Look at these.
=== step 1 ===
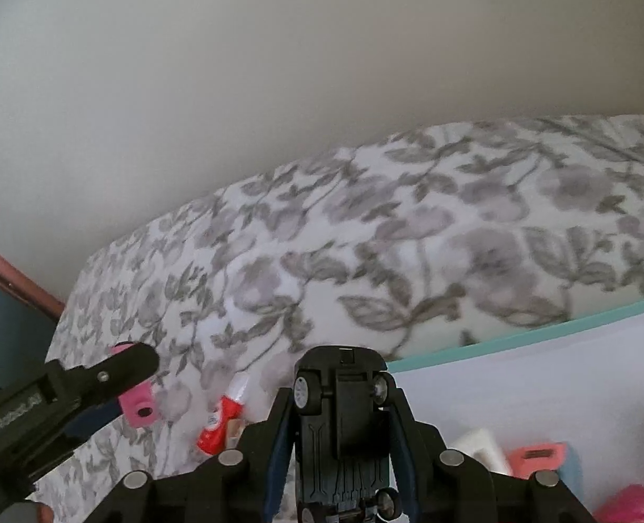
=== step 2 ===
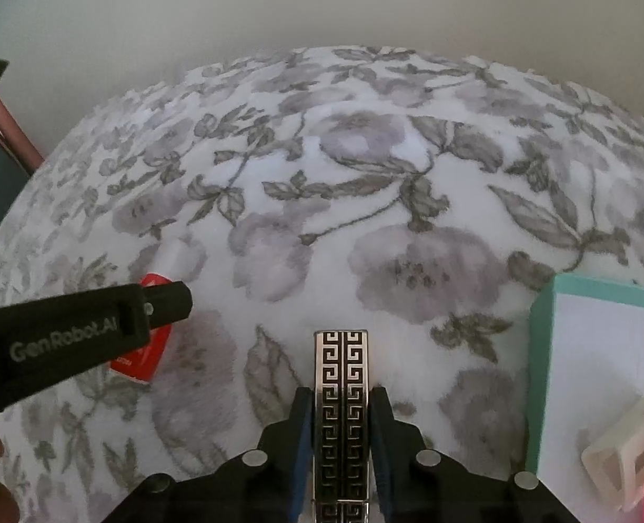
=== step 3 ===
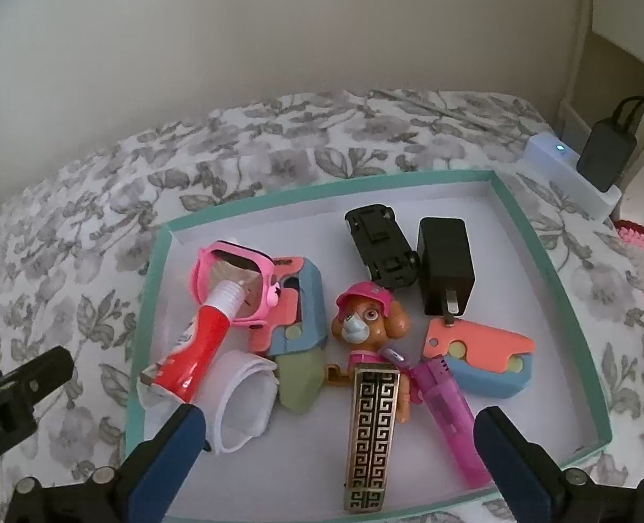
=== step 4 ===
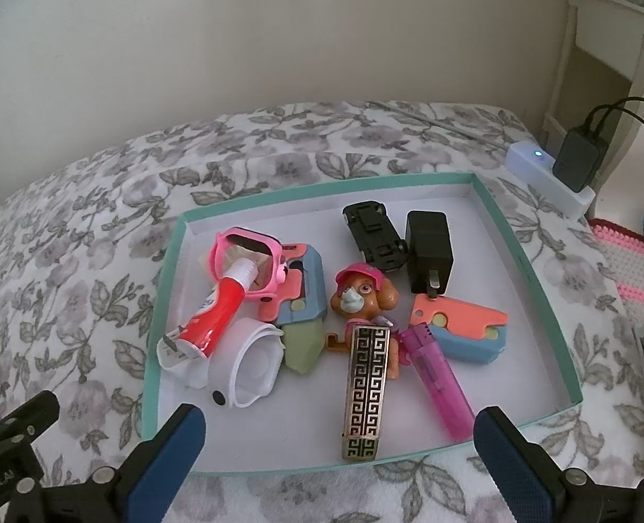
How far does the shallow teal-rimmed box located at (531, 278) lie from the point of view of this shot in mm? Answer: 214
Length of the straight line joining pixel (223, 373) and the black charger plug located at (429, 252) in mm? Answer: 151
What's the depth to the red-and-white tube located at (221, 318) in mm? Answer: 178
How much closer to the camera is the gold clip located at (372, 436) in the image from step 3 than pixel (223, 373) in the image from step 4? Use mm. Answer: 32
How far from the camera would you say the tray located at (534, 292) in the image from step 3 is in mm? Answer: 203
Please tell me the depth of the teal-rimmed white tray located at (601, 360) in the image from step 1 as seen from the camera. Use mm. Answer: 137
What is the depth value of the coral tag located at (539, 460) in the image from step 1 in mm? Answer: 113
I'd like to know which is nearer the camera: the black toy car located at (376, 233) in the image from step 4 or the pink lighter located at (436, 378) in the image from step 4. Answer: pink lighter
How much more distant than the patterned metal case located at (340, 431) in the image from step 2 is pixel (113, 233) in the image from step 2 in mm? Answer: 125
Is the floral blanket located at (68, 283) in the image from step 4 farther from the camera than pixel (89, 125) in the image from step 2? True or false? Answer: False.
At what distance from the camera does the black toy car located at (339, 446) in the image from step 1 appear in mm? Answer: 86
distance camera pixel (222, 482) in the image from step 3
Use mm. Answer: 158
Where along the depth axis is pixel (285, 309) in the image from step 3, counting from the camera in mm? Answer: 200
